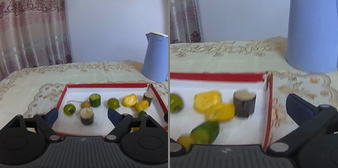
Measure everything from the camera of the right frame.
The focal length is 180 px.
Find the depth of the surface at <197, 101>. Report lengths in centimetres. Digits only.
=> 29.2
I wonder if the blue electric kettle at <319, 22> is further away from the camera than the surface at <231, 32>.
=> no
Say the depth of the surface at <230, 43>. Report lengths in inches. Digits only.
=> 24.1
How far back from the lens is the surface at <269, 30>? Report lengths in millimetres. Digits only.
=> 1148
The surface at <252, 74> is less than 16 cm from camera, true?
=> no
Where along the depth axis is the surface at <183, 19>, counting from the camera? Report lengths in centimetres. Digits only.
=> 123.6
